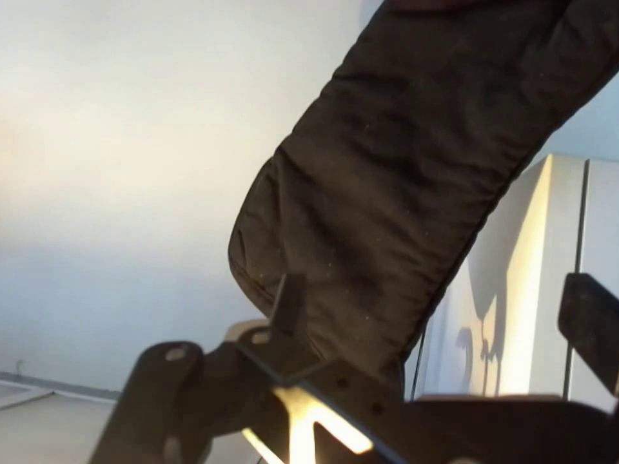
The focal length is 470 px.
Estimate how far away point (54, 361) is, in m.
0.57
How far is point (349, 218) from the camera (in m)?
0.28
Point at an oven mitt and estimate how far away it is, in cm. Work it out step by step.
Position in the image: (383, 180)
Opposite edges: (347, 53), (513, 181)
Size in the image = sqrt((513 - 347)**2 + (181 - 53)**2) = 210 px
Real size ~ 12.3 cm
Depth = focal length * real size / size in the image = 470 * 12.3 / 210 = 27.5 cm
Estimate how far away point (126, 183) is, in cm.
60.6
